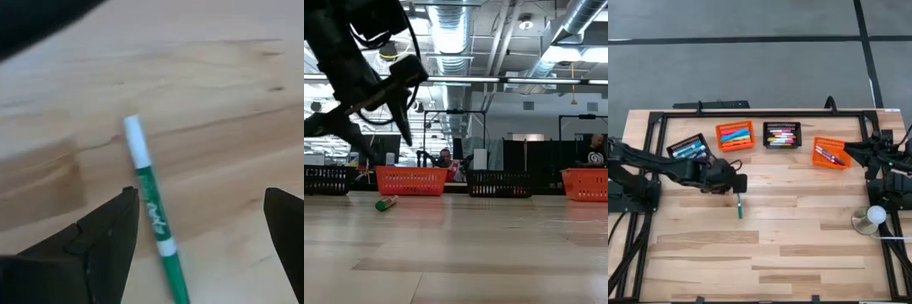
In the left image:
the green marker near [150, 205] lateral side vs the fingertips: left
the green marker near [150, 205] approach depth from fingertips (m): 0.050
